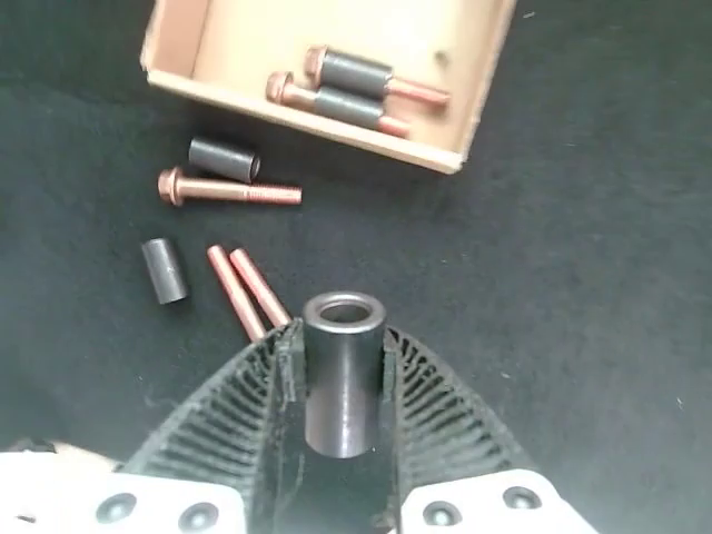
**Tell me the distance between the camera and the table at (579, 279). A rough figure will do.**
0.27 m from the camera.

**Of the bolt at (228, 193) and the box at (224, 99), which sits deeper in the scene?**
I'd go with the bolt.

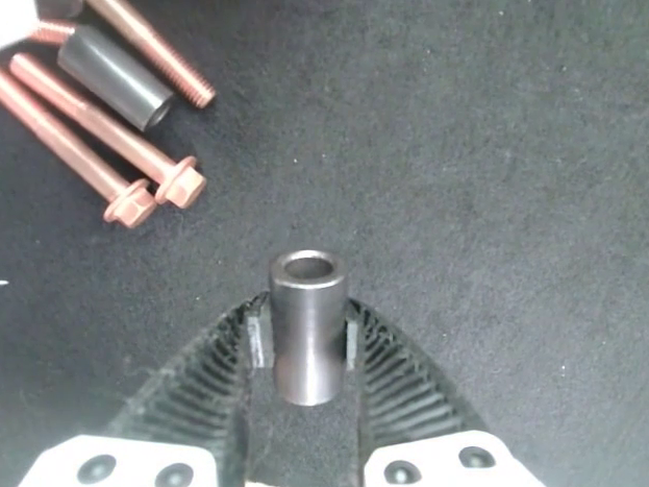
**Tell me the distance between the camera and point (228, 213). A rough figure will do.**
0.19 m from the camera.

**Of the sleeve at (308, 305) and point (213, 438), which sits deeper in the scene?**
I'd go with the sleeve at (308, 305).

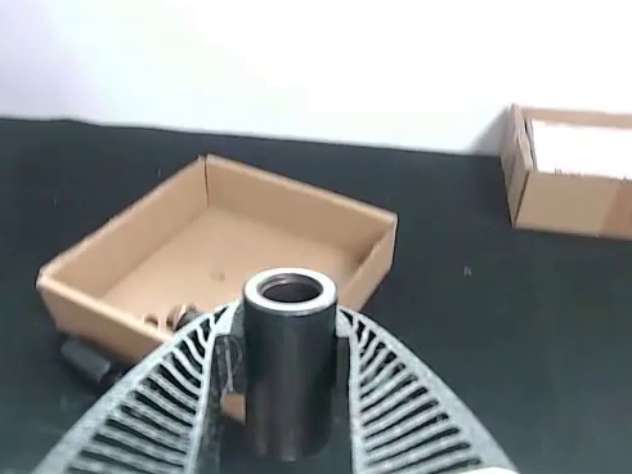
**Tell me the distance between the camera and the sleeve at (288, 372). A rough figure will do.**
0.12 m from the camera.

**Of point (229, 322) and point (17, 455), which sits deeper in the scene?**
I'd go with point (17, 455).

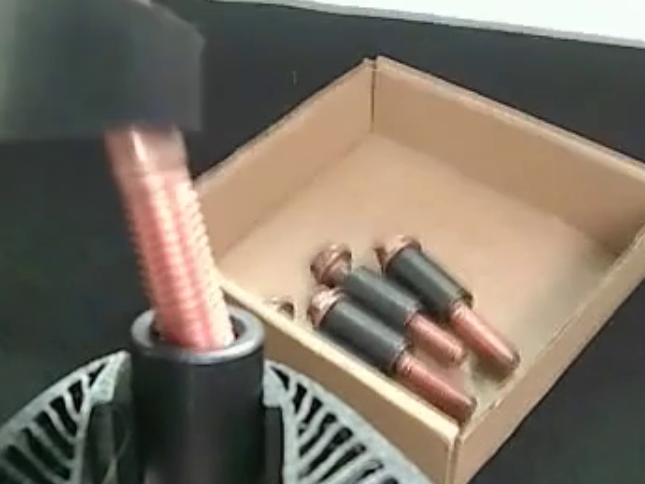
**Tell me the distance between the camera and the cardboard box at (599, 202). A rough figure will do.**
0.39 m from the camera.

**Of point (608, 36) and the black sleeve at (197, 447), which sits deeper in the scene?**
I'd go with point (608, 36).

